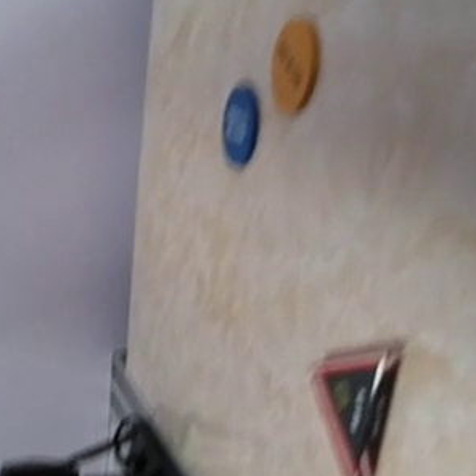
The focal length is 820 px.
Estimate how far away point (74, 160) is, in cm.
69.5
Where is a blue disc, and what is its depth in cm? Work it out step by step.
Pixel: (240, 129)
Edge pixels: (236, 164), (245, 86)
Span in the image = √((245 - 236)² + (164 - 86)²) = 79 px
Actual span ≈ 4.6 cm
Depth = focal length · actual span / span in the image = 820 · 4.6 / 79 = 47.7 cm
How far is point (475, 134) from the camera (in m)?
0.28
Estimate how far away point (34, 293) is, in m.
0.72
